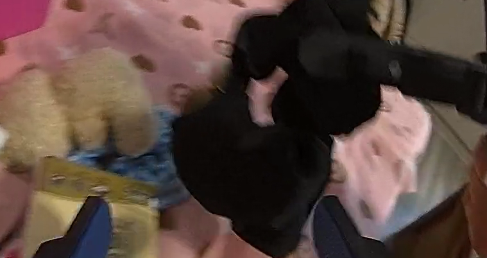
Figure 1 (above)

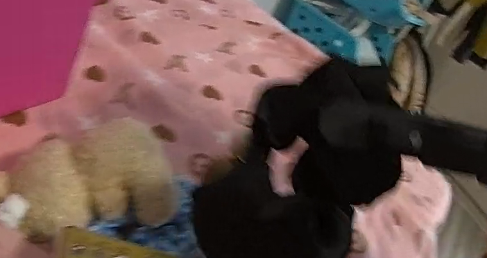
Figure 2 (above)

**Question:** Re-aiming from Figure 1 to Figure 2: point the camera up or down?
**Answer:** up

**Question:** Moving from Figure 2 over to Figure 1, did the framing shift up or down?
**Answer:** down

